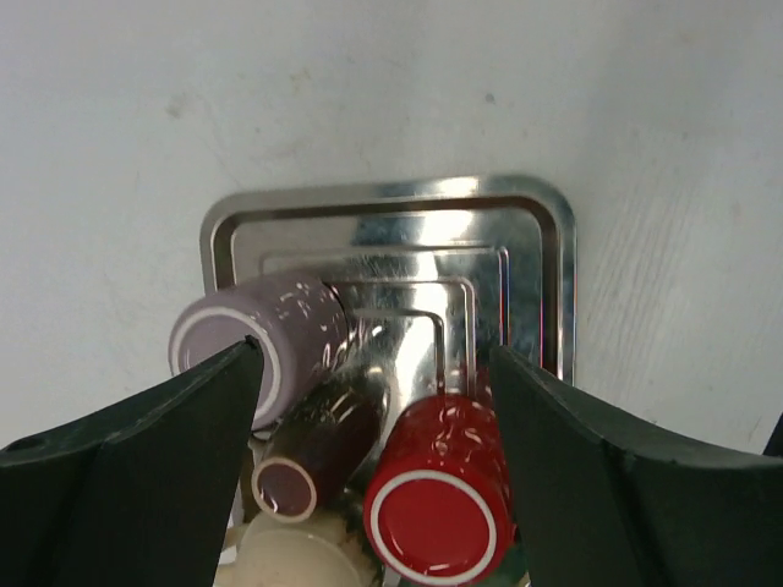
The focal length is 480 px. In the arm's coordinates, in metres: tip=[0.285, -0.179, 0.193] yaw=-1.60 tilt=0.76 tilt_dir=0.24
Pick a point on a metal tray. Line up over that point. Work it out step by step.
Metal tray: at (455, 265)
Where the gripper would land: (451, 284)
Offset right in the picture ≈ 0.003 m
Offset up in the picture ≈ 0.013 m
Picture right, in the arm's axes = (cos(yaw), sin(yaw)) = (cos(-1.60), sin(-1.60)) = (-0.029, -1.000)
Picture up, in the arm's axes = (-sin(yaw), cos(yaw)) = (1.000, -0.029)
Move = offset right × picture right + offset up × picture up = 0.003 × (-0.029, -1.000) + 0.013 × (1.000, -0.029) = (0.013, -0.003) m
New position = tip + move = (0.285, -0.179) + (0.013, -0.003) = (0.298, -0.182) m
Length of the move = √(0.013² + (-0.003)²) = 0.013 m
Lined up to begin with (within 0.02 m)? 0.013 < 0.02, so yes
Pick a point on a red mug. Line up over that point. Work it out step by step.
Red mug: at (438, 525)
Where the gripper would land: (451, 284)
Offset right in the picture ≈ 0.008 m, ignoring height (the point only appears left of the landing spot because of the viewpoint)
Offset up in the picture ≈ -0.120 m
Picture right, in the arm's axes = (cos(yaw), sin(yaw)) = (cos(-1.60), sin(-1.60)) = (-0.029, -1.000)
Picture up, in the arm's axes = (-sin(yaw), cos(yaw)) = (1.000, -0.029)
Move = offset right × picture right + offset up × picture up = 0.008 × (-0.029, -1.000) + (-0.120) × (1.000, -0.029) = (-0.120, -0.005) m
New position = tip + move = (0.285, -0.179) + (-0.120, -0.005) = (0.165, -0.184) m
Length of the move = √((-0.120)² + (-0.005)²) = 0.120 m
Lined up to begin with (within 0.02 m)? 0.120 ≥ 0.02, so no
